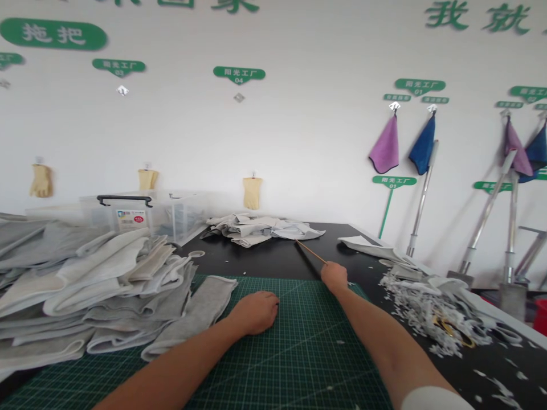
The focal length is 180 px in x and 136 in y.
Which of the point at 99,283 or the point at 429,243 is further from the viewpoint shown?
the point at 429,243

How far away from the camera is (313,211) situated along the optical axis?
1.32m

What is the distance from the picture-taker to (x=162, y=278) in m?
0.41

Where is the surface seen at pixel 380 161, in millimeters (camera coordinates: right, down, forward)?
(744, -404, 1211)

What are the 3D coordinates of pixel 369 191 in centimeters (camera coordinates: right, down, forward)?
(72.5, -13.6, 131.2)

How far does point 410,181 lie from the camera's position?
129.5cm

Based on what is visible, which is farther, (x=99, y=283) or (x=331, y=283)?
(x=331, y=283)

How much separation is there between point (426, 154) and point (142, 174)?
205.9cm

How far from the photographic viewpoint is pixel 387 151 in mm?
1174

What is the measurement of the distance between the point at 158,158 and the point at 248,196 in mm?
732

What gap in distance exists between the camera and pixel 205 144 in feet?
3.91

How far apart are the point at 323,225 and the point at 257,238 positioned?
1.893ft

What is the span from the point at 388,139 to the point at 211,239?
141.8 centimetres

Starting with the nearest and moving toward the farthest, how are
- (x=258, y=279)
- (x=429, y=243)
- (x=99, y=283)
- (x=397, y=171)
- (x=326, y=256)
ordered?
(x=99, y=283), (x=258, y=279), (x=326, y=256), (x=397, y=171), (x=429, y=243)

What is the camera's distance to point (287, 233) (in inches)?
37.79

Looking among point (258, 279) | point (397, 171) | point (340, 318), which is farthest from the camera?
point (397, 171)

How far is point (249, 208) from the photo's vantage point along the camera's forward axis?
4.398ft

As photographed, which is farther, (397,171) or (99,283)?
(397,171)

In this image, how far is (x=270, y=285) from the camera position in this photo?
1.717 feet

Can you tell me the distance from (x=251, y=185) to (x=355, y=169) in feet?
2.53

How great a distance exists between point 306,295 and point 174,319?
31.9 centimetres

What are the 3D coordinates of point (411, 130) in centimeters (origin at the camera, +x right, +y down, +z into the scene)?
(91.3, -65.1, 114.6)

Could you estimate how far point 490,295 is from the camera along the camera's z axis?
1704mm
